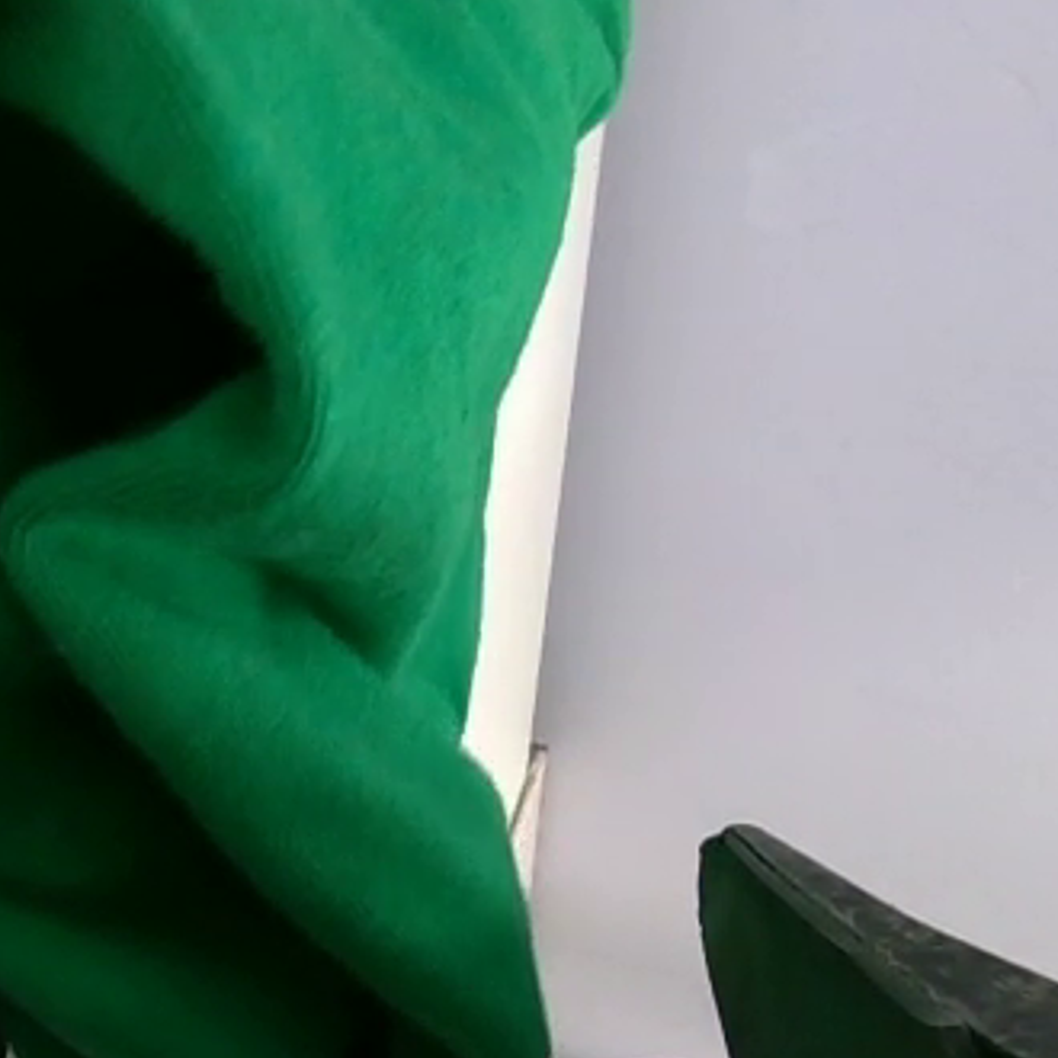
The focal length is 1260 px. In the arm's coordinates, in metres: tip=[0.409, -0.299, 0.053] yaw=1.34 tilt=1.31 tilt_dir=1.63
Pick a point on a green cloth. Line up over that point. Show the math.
Green cloth: pixel (104, 617)
Going straight down, the gripper lands at: (30, 779)
Gap right in the image ≈ -0.045 m (measured in the arm's xy plane; from this camera angle, the point appears right of the landing spot)
Gap up in the image ≈ 0.057 m
Image right, in the arm's axes = (cos(yaw), sin(yaw)) = (cos(1.34), sin(1.34)) = (0.229, 0.973)
Image up, in the arm's axes = (-sin(yaw), cos(yaw)) = (-0.973, 0.229)
Move = gap right × image right + gap up × image up = -0.045 × (0.229, 0.973) + 0.057 × (-0.973, 0.229) = (-0.066, -0.031) m
Goal = tip + move = (0.409, -0.299) + (-0.066, -0.031) = (0.343, -0.330) m
Length of the move = √((-0.066)² + (-0.031)²) = 0.073 m
Lined up before moving (within 0.02 m)? 0.073 ≥ 0.02, so no
